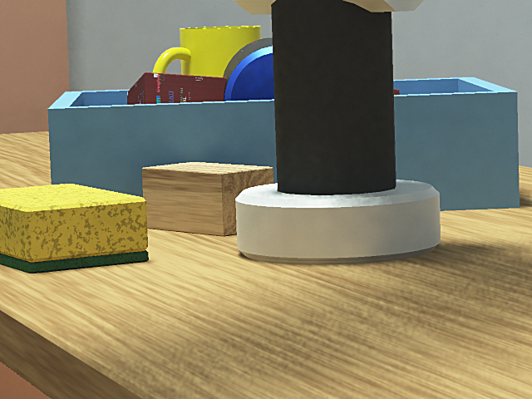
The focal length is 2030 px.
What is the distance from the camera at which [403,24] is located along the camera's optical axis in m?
4.675

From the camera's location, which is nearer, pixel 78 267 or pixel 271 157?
pixel 78 267

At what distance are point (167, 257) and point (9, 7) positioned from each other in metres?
3.525

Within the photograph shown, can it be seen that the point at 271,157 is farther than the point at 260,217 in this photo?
Yes

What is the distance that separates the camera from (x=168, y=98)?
136.3 centimetres

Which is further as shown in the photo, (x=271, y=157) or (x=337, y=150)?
(x=271, y=157)

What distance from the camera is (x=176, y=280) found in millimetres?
1044

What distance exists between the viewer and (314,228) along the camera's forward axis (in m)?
1.078

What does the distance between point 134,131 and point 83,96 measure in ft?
0.630

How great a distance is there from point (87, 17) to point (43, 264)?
13.748 feet

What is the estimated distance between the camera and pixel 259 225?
109.7 cm

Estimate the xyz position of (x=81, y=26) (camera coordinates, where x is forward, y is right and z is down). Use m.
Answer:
(5.250, -0.478, -0.448)

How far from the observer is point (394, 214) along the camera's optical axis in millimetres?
1084

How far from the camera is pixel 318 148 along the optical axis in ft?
3.601

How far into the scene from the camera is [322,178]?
109.9cm

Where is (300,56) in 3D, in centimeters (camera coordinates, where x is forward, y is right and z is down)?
(109.5, 1.9, -7.7)

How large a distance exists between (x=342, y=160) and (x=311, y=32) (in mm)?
71
